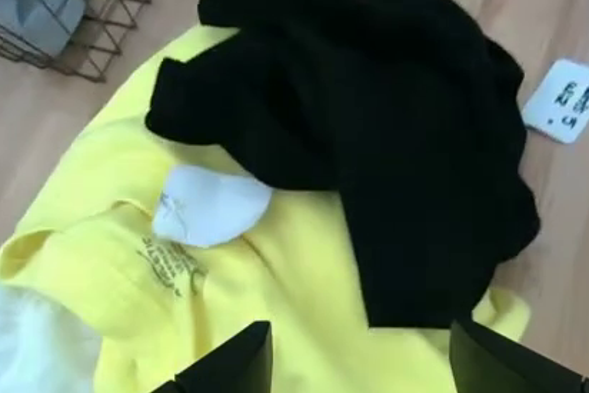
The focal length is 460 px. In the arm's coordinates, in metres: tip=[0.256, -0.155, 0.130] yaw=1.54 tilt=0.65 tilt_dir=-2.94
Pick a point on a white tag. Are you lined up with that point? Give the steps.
White tag: pixel (566, 99)
Spot straight below the gripper: (375, 356)
Offset right in the picture ≈ 0.112 m
Offset up in the picture ≈ 0.149 m
Picture right, in the arm's axes = (cos(yaw), sin(yaw)) = (cos(1.54), sin(1.54)) = (0.031, 1.000)
Picture up, in the arm's axes = (-sin(yaw), cos(yaw)) = (-1.000, 0.031)
Move = offset right × picture right + offset up × picture up = 0.112 × (0.031, 1.000) + 0.149 × (-1.000, 0.031) = (-0.146, 0.117) m
New position = tip + move = (0.256, -0.155) + (-0.146, 0.117) = (0.110, -0.038) m
Length of the move = √((-0.146)² + 0.117²) = 0.187 m
Lined up (within 0.02 m)? 0.187 ≥ 0.02, so no
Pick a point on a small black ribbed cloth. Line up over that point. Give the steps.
Small black ribbed cloth: pixel (350, 97)
Spot straight below the gripper: (375, 356)
Offset right in the picture ≈ -0.004 m
Offset up in the picture ≈ 0.094 m
Picture right, in the arm's axes = (cos(yaw), sin(yaw)) = (cos(1.54), sin(1.54)) = (0.031, 1.000)
Picture up, in the arm's axes = (-sin(yaw), cos(yaw)) = (-1.000, 0.031)
Move = offset right × picture right + offset up × picture up = -0.004 × (0.031, 1.000) + 0.094 × (-1.000, 0.031) = (-0.094, -0.001) m
New position = tip + move = (0.256, -0.155) + (-0.094, -0.001) = (0.162, -0.156) m
Length of the move = √((-0.094)² + (-0.001)²) = 0.094 m
Lined up before the move (within 0.02 m)? 0.094 ≥ 0.02, so no
